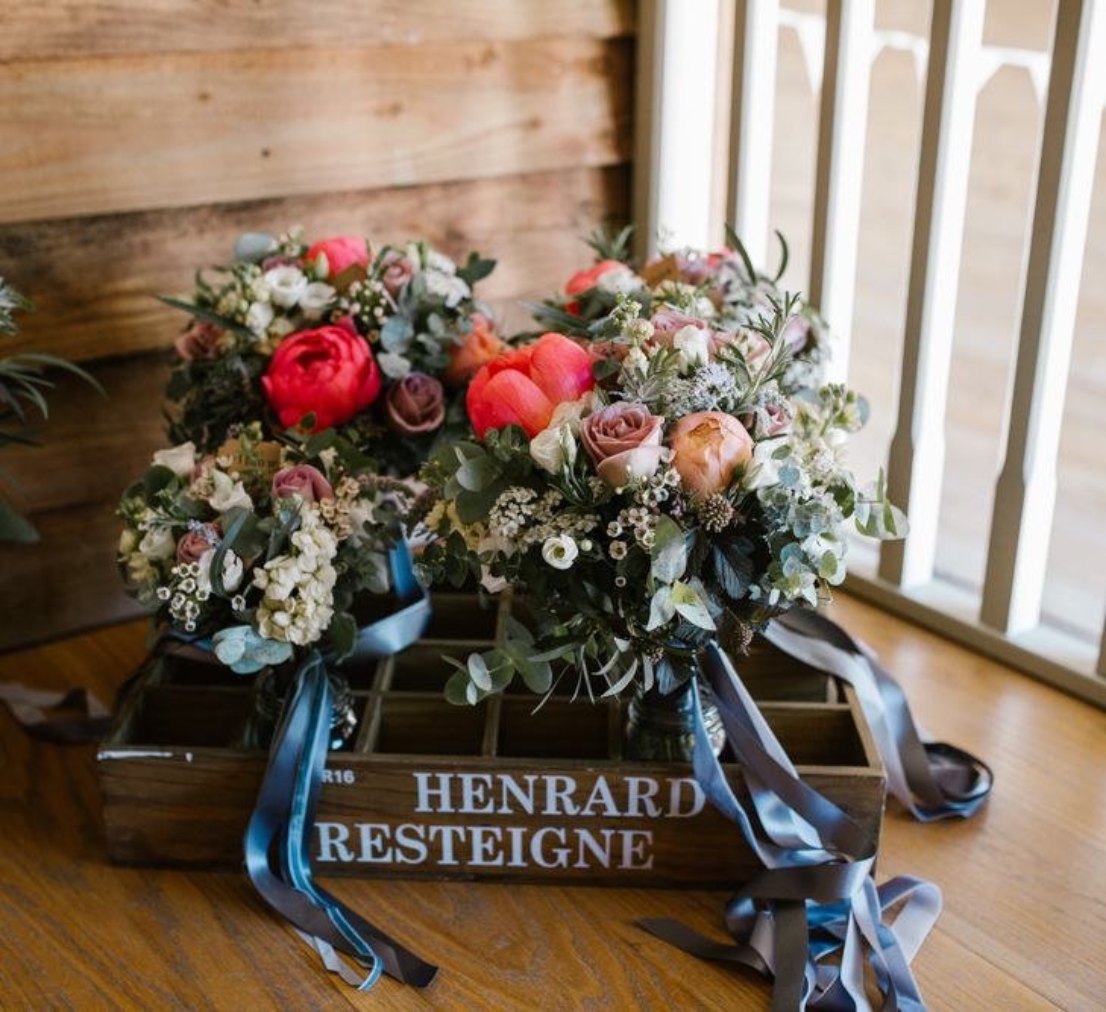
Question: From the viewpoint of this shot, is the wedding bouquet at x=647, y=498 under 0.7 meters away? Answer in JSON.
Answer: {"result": false}

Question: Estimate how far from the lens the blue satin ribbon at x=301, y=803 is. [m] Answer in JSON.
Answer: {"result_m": 1.41}

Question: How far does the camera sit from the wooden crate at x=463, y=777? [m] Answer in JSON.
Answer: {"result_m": 1.42}

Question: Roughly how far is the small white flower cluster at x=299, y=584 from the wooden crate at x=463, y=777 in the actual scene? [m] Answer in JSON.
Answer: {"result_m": 0.17}

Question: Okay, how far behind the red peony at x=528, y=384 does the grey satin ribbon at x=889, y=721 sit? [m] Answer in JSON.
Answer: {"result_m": 0.22}

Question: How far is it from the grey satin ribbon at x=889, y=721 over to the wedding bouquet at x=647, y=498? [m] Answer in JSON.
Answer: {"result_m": 0.37}

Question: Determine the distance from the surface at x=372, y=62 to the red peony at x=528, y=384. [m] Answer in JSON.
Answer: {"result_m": 0.54}

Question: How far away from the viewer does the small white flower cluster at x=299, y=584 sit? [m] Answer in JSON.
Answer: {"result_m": 1.38}

